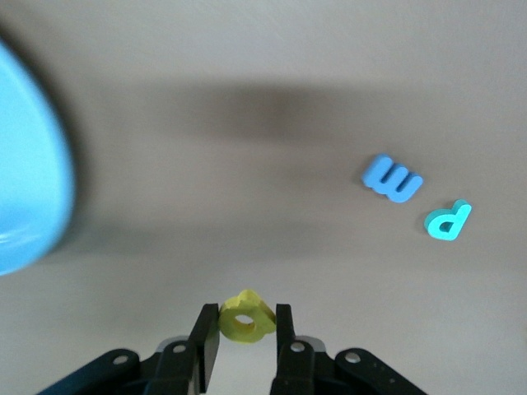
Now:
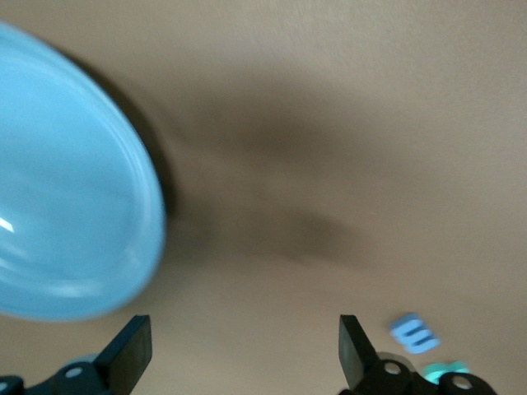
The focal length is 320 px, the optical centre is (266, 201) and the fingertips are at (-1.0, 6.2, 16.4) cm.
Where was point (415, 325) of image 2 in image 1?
[387, 166]
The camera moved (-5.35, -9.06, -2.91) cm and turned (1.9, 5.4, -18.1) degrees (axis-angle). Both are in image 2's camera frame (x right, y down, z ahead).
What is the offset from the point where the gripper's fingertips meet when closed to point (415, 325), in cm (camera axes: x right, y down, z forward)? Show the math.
Same point in image 1: (387, 166)
Lens distortion: small
Corrected for the turn = (387, 166) rotated by (-1.9, -5.4, 18.1) degrees = (357, 211)
Shift in y = 211 - 325 = -114 px
Pixels from centre = 211 - 201 = 10 px
Depth = (focal length * move down - pixels from centre * move ahead) / shift = (320 * (-9.06) - 10 * (-2.91)) / (-114) = (-2899.2 - (-29.1)) / (-114) = -2870.1 / (-114) = 25.2 cm
Right of the camera ~ 11.9 cm
Down from the camera ~ 9.9 cm
Offset = (right, down, depth) - fingertips = (11.9, 9.9, 25.2) - (-1.0, 6.2, 16.4) = (12.9, 3.7, 8.8) cm
Between the fingers? no
